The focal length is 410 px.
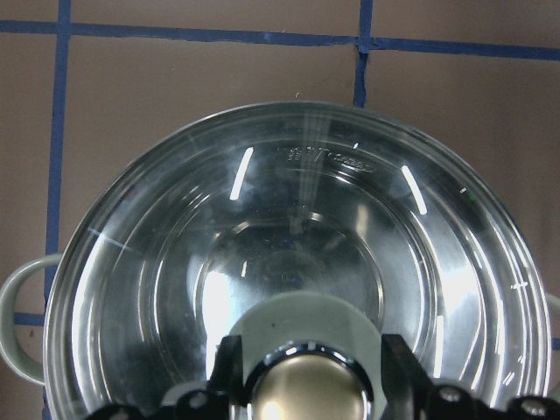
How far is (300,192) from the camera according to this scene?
27.2 cm

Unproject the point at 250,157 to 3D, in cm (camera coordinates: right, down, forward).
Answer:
(-1.7, -2.9, 22.6)

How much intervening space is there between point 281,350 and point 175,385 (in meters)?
0.156

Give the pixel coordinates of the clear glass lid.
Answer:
(297, 235)

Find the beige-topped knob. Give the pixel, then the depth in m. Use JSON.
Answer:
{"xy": [306, 400], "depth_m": 0.139}

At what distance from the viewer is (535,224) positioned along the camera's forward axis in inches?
13.08

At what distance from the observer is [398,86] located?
330 millimetres

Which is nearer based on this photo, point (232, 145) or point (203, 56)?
point (232, 145)

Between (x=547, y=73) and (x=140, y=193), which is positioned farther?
(x=547, y=73)

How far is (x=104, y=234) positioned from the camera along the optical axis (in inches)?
7.97

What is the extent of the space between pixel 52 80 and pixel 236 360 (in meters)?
0.299

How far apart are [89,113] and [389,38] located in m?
0.250

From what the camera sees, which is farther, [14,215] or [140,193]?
[14,215]

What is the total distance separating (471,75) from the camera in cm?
33.0

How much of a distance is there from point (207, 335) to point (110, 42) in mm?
243

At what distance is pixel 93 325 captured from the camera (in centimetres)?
20.8

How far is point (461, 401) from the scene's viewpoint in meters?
0.106

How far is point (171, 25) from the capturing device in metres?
0.328

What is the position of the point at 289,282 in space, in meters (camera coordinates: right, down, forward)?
(0.005, 0.051, 0.291)
